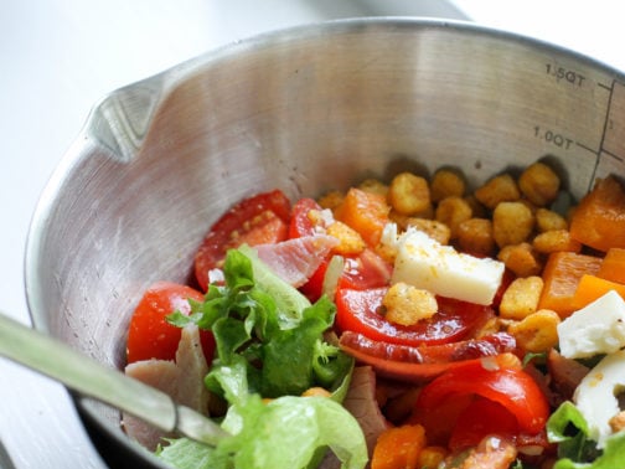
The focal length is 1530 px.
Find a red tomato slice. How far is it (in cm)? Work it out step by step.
Location: (421, 355)
Endpoints: (341, 349), (515, 348)
Apparent size = √((515 − 341)² + (349 − 348)²) = 174 px
Real size ≈ 4.4 cm
Distance = focal length × real size / apparent size = 1530 × 4.4 / 174 = 38.7 cm
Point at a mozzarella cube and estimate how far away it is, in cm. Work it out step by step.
Location: (443, 268)
Endpoints: (382, 243), (497, 288)
Apparent size = √((497 − 382)² + (288 − 243)²) = 123 px
Real size ≈ 3.3 cm
Distance = focal length × real size / apparent size = 1530 × 3.3 / 123 = 41.0 cm
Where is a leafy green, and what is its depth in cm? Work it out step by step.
Location: (268, 330)
Endpoints: (212, 284), (337, 385)
Apparent size = √((337 − 212)² + (385 − 284)²) = 161 px
Real size ≈ 4.1 cm
Distance = focal length × real size / apparent size = 1530 × 4.1 / 161 = 39.0 cm
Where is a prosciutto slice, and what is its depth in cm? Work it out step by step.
Location: (171, 384)
Endpoints: (137, 441), (199, 330)
Apparent size = √((199 − 137)² + (441 − 330)²) = 127 px
Real size ≈ 3.2 cm
Distance = focal length × real size / apparent size = 1530 × 3.2 / 127 = 38.6 cm
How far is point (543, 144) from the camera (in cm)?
43.6
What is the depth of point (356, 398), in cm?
38.5
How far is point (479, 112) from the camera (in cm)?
43.9
